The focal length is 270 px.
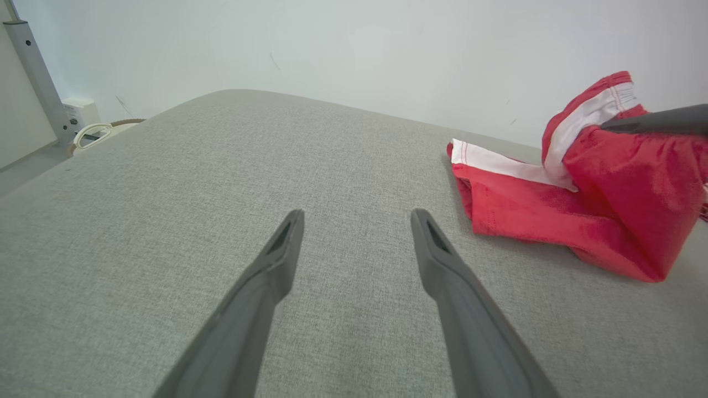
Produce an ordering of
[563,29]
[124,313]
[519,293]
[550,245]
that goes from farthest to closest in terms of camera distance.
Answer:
1. [563,29]
2. [550,245]
3. [519,293]
4. [124,313]

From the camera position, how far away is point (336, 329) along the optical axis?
0.521ft

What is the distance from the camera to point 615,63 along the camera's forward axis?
1.608 ft

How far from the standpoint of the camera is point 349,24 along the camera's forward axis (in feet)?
1.75

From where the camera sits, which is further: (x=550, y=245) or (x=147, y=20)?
(x=147, y=20)

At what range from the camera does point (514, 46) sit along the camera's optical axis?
1.663 ft

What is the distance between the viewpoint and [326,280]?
17.9cm

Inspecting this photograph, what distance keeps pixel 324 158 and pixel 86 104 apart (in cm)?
83.8

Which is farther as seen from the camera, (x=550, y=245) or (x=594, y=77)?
(x=594, y=77)

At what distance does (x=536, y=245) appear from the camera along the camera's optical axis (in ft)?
0.72

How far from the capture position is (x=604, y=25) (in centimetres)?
46.3

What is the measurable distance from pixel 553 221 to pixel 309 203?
0.656 ft

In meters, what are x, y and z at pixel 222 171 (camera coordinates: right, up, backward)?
(-0.118, 0.018, -0.249)

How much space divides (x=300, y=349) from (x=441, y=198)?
0.17 metres

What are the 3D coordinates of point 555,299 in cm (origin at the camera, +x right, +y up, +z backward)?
(14.8, -7.8, -18.7)

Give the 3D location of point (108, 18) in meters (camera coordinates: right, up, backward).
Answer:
(-0.562, 0.403, -0.595)

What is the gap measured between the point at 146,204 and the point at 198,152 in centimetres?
7.8

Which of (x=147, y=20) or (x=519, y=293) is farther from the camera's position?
(x=147, y=20)

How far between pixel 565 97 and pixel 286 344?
0.68m

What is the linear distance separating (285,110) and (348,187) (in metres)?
0.20

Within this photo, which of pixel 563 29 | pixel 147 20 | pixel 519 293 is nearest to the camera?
pixel 519 293

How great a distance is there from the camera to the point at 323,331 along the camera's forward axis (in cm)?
15.7

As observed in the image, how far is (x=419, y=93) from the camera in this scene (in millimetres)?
580
